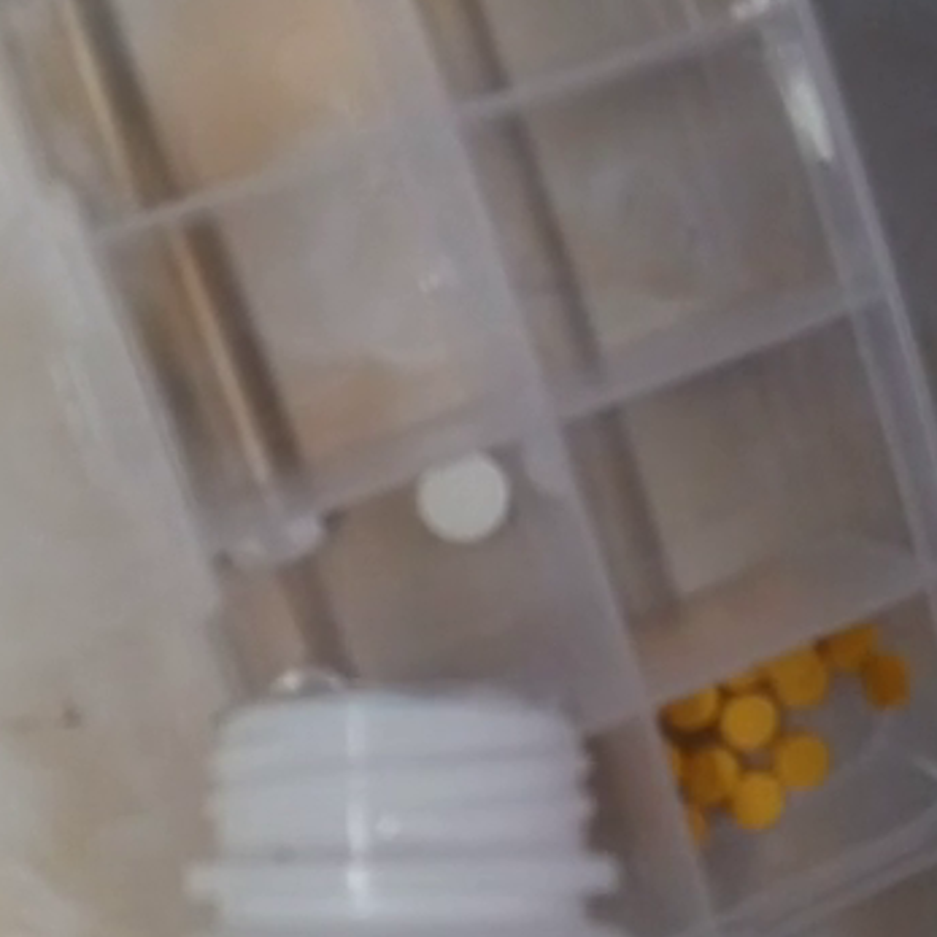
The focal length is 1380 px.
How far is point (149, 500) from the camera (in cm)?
12.3
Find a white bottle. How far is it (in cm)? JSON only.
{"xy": [400, 884], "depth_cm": 8.6}
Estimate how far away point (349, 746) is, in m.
0.089
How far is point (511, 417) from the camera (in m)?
0.128
